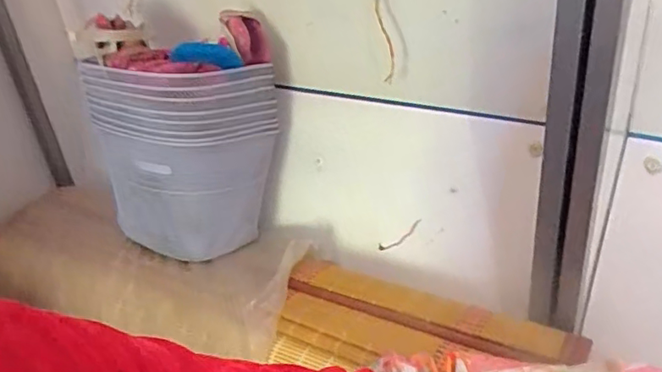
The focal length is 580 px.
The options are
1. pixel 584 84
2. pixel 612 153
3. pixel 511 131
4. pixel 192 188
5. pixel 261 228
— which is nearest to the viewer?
pixel 584 84

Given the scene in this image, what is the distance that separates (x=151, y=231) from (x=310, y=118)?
0.382m

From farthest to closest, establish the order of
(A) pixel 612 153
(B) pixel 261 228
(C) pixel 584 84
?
(B) pixel 261 228, (A) pixel 612 153, (C) pixel 584 84

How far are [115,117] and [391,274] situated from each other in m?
0.577

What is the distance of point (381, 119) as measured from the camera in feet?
3.592

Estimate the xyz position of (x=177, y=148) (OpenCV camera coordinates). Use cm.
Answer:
(-27.0, -6.6, 102.8)

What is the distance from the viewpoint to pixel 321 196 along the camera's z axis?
115.4cm

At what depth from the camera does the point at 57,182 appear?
4.992 ft

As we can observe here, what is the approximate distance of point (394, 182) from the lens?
1.092 m

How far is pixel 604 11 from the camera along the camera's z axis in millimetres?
606

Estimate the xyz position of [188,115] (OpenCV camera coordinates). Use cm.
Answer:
(-24.7, -12.2, 101.0)

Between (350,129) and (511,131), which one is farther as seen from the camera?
(350,129)

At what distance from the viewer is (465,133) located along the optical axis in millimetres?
988

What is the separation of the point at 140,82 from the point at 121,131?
111 mm

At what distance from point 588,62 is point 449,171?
38.5 cm

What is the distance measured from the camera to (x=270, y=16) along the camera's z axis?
1.396 m

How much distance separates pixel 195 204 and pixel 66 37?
79.8cm

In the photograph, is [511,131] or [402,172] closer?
[511,131]

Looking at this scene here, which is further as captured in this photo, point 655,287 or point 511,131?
point 511,131

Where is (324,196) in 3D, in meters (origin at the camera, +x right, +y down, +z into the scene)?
(-0.013, 0.021, 1.154)

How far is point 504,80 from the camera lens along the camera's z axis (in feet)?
3.389

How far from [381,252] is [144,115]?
0.494 meters

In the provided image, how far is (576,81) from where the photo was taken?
0.671 m
